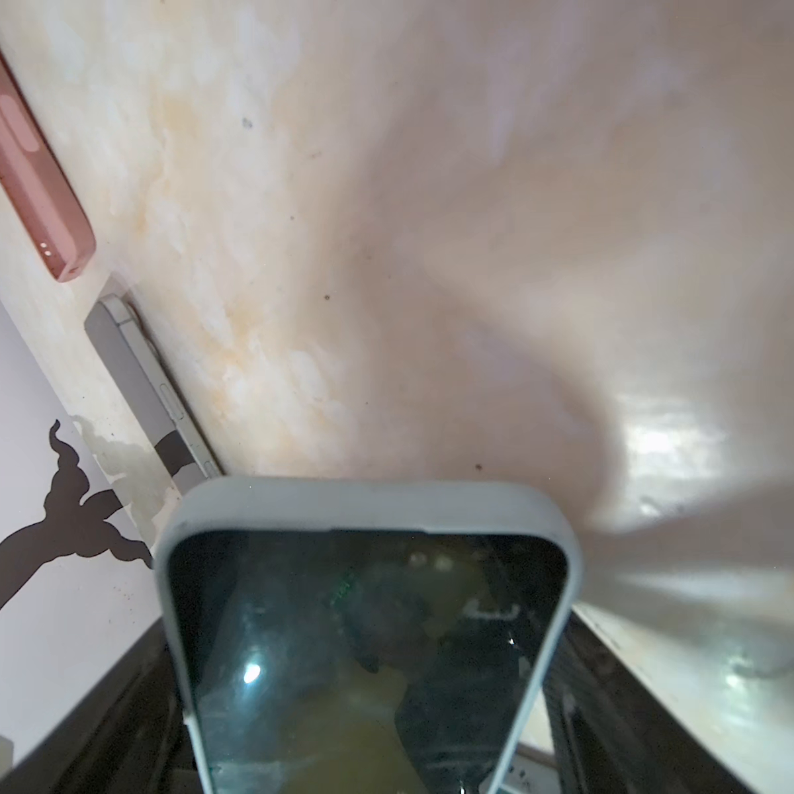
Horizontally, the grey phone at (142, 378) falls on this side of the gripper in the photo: left
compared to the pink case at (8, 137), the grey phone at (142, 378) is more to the right in this shot.
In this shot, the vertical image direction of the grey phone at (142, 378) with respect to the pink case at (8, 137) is down.
